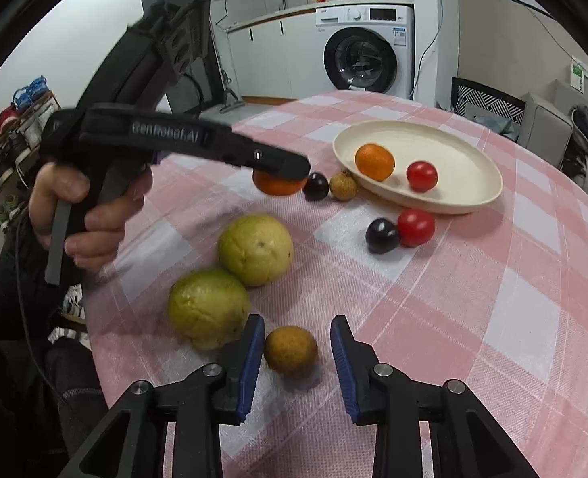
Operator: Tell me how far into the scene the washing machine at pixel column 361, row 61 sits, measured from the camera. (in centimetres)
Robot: 129 centimetres from the camera.
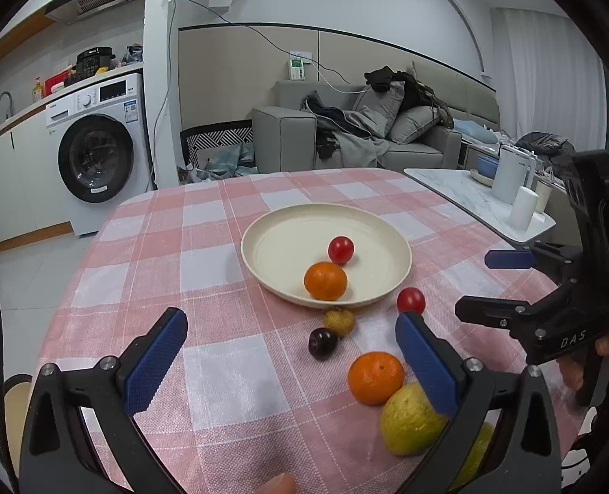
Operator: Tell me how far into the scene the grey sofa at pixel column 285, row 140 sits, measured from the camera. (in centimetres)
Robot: 137 centimetres from the camera.
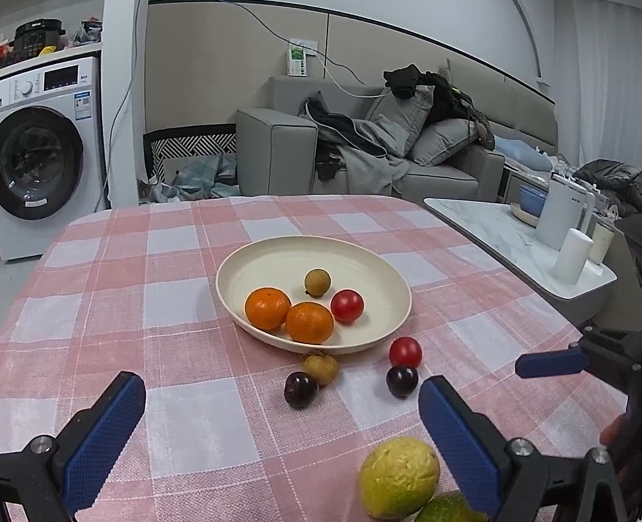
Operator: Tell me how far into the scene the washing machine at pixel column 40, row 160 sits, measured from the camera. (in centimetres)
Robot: 110 centimetres from the camera.
